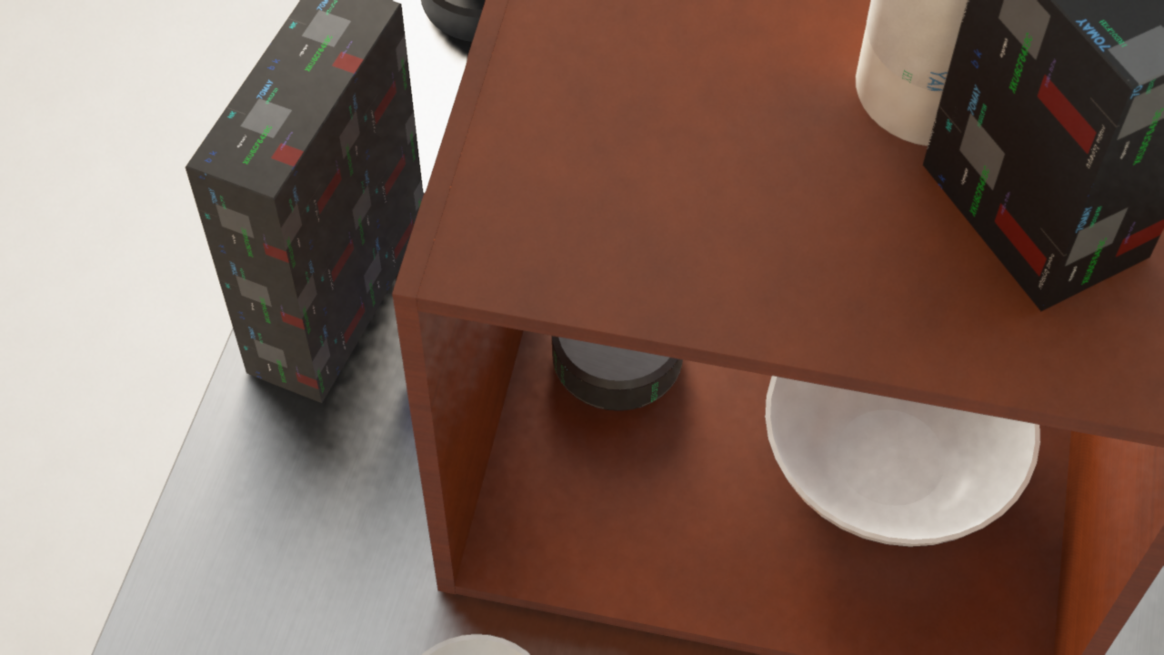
Find the depth of point column 1159, row 185. (in centimeters) approximately 78 cm
What's the distance from my viewpoint to the box at column 313, row 189? (in centimeters) approximately 103 cm
how far away is point column 645, row 275 from the camera in this shot
(in centimeters) approximately 83 cm
Can you tell how far point column 628, row 65 is from the camera? (in centimeters) approximately 90 cm
Point column 358, row 166 closer than point column 173, row 390? yes
Is it more than 80 cm from the camera to point column 1059, row 551? yes
How far from the camera would you say point column 948, row 448 is? (in centimeters) approximately 114 cm
